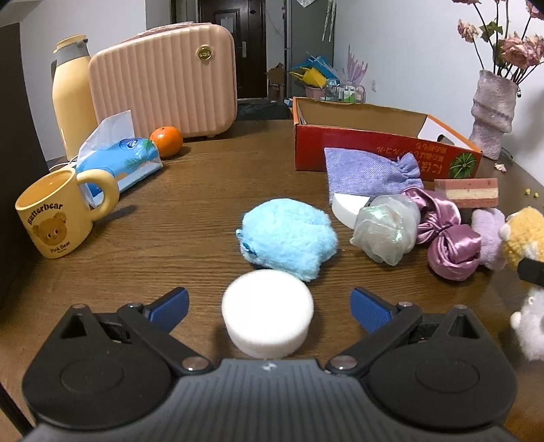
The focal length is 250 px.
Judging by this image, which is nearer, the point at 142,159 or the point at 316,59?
the point at 142,159

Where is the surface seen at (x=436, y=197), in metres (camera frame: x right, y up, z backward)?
(0.165, 0.030, -0.214)

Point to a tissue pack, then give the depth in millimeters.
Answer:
[119, 163], 308 millimeters

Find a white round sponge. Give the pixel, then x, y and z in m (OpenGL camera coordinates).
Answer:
(268, 313), at (-0.001, -0.054, -0.153)

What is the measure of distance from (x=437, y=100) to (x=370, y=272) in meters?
1.217

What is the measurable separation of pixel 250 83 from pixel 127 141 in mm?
4576

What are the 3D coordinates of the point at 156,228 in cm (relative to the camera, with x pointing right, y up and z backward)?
(-12.9, -0.2, -26.9)

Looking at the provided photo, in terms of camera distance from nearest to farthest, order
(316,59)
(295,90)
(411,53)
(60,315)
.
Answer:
(60,315), (411,53), (316,59), (295,90)

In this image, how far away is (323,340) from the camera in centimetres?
16.9

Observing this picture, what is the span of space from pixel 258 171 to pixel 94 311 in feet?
0.935

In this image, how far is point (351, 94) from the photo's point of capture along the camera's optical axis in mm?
1689

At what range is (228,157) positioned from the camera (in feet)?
1.350

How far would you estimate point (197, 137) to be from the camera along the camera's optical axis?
1.640ft

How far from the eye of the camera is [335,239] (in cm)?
21.8

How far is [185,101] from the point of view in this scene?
422mm

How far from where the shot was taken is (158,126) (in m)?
0.446

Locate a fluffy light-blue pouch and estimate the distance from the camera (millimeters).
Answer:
[289, 238], 203 millimeters

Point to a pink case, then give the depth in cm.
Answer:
(163,82), 39.0 cm

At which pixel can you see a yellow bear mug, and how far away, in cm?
(58, 218), 20.9 cm

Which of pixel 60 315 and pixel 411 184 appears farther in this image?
pixel 411 184

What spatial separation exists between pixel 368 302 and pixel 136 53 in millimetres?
519

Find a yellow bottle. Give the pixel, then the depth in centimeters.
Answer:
(73, 95), 37.4 centimeters

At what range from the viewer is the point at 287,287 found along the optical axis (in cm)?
16.9
